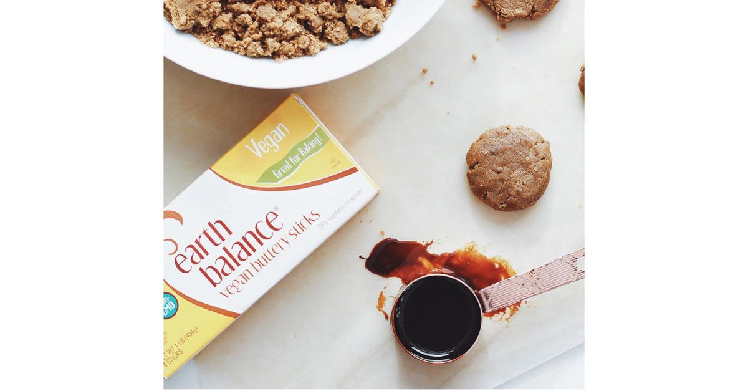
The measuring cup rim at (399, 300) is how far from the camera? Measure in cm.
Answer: 39.3
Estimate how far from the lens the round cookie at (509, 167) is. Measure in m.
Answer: 0.403
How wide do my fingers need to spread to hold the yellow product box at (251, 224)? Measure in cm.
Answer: 7.9
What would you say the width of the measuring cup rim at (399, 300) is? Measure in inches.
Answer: 2.3
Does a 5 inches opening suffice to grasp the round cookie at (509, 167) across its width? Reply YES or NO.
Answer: YES
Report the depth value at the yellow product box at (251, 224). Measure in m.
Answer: 0.378
